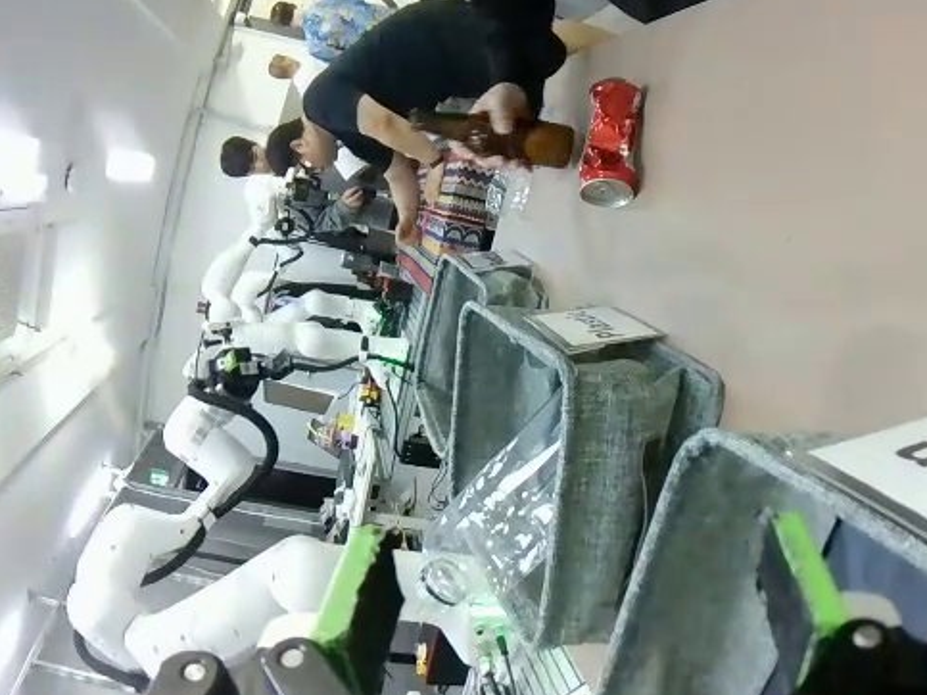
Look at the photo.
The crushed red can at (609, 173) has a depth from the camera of 62.0 cm.
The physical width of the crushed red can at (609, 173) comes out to 4.9 cm.
